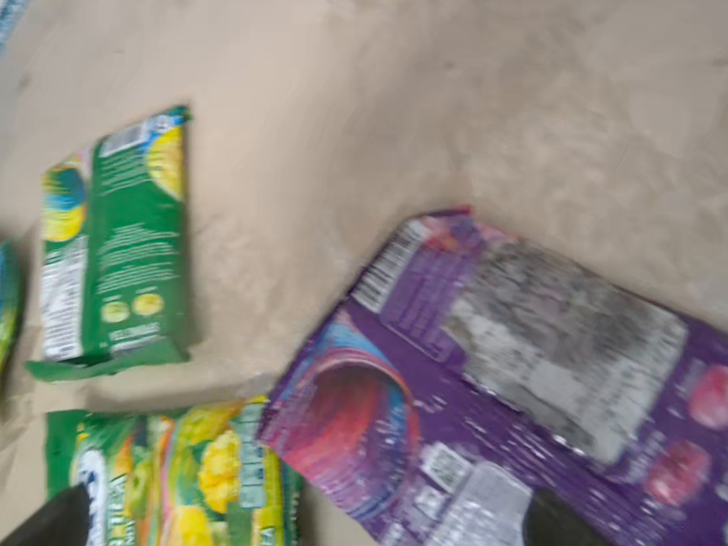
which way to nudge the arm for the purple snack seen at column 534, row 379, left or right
right
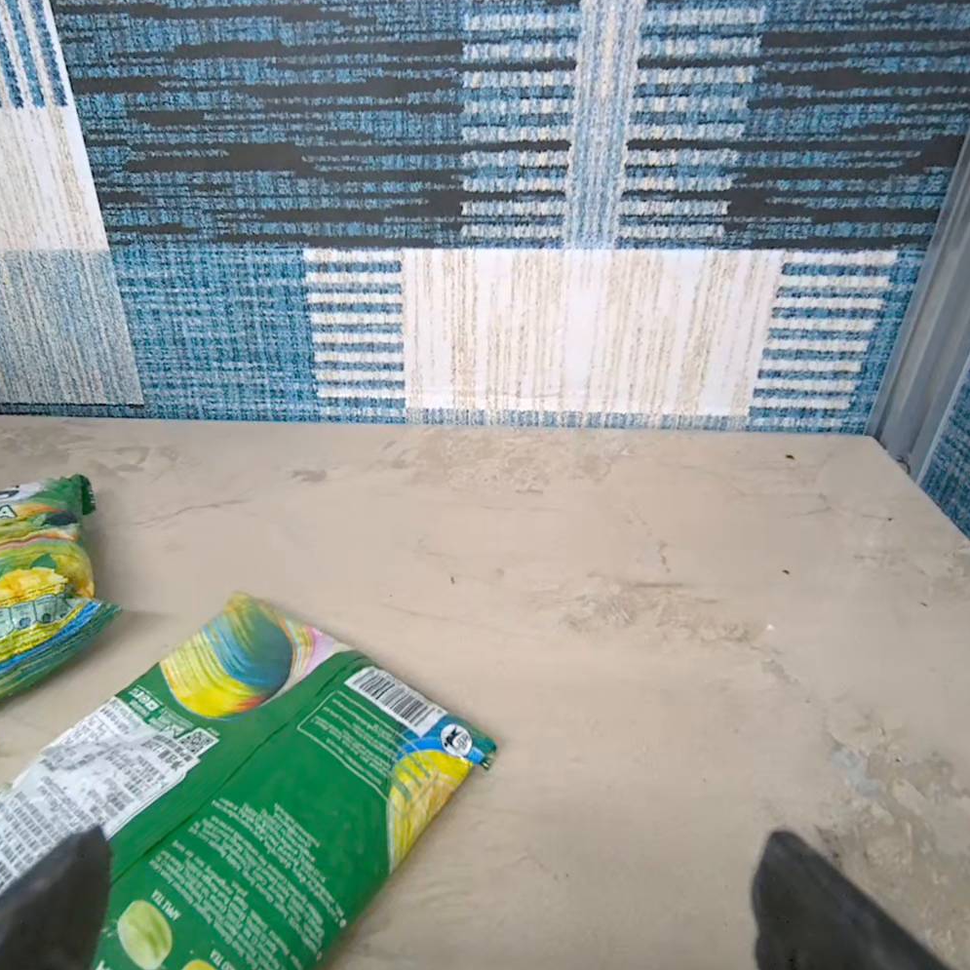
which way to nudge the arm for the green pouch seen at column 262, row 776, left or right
left
